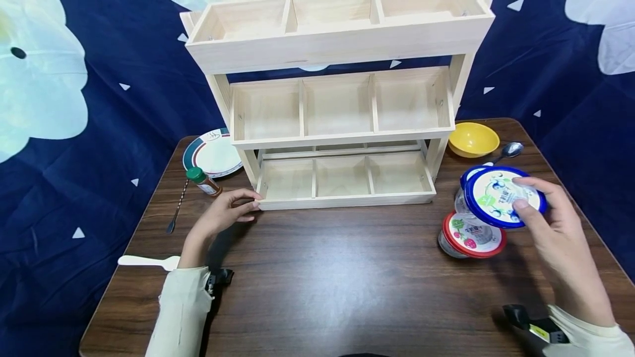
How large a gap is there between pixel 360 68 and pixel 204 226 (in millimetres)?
481

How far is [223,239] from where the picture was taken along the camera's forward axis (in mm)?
526

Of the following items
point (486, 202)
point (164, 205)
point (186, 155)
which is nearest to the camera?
point (486, 202)

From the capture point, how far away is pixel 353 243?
50.0 cm

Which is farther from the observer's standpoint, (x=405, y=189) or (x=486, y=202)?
(x=405, y=189)

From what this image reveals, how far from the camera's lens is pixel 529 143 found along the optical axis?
2.025ft

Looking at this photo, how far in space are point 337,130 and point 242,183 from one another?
0.315 meters

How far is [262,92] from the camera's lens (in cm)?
47.4

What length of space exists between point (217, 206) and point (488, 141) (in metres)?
0.637

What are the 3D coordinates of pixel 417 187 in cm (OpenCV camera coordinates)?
(22.3, 2.6, 56.7)

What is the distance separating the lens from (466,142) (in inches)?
23.51

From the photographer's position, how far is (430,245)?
0.480m

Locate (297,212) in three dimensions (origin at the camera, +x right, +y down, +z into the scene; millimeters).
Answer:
(-66, 91, 547)

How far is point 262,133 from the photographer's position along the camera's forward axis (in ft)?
1.545

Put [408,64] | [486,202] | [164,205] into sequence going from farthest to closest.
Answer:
1. [164,205]
2. [408,64]
3. [486,202]

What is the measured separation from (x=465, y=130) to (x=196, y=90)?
2.340 ft

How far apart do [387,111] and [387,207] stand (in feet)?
0.780

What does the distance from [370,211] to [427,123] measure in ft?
0.794

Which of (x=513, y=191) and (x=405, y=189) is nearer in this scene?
(x=513, y=191)

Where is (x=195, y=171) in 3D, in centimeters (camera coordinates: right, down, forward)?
(-29.4, -1.6, 52.5)

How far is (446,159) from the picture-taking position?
603 millimetres

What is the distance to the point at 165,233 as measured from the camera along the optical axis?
550 millimetres
